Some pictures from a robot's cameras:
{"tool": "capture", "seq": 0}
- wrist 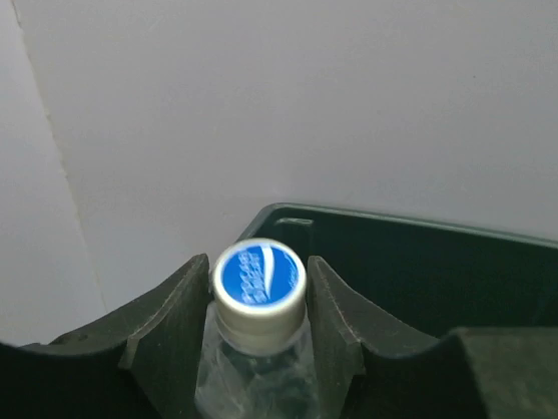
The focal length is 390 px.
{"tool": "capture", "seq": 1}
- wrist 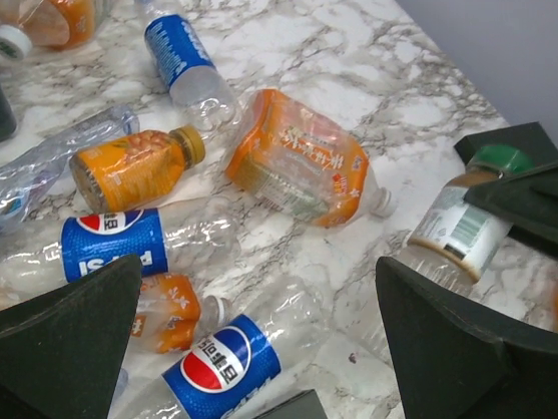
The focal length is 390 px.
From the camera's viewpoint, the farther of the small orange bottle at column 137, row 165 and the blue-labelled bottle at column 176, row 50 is the blue-labelled bottle.
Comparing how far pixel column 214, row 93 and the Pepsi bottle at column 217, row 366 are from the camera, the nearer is the Pepsi bottle at column 217, row 366.
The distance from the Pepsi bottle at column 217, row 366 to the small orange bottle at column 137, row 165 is 17.9 centimeters.
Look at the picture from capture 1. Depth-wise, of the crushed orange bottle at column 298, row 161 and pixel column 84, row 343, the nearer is pixel column 84, row 343.
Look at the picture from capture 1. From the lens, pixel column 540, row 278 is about 49.0 centimeters away.
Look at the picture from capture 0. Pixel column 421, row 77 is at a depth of 32.1 centimeters.
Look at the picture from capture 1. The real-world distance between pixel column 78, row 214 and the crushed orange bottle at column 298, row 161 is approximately 21.6 centimeters.
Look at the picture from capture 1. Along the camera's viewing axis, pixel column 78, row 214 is 36.2 centimeters out.
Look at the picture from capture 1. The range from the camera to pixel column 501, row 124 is 60.8 centimeters.
